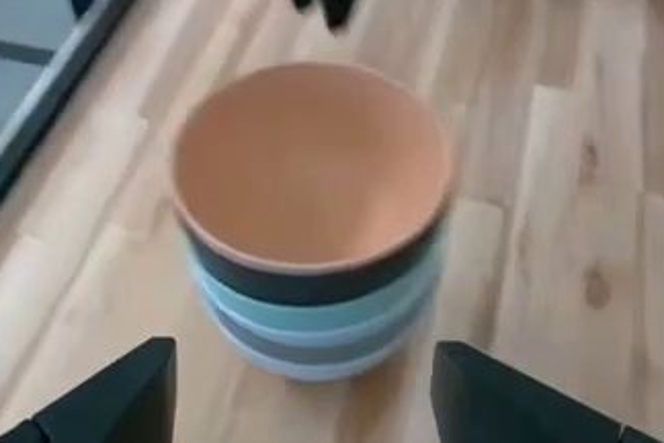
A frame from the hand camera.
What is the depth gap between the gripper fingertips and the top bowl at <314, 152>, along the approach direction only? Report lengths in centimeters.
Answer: 28.0
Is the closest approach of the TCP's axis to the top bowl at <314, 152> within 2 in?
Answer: yes
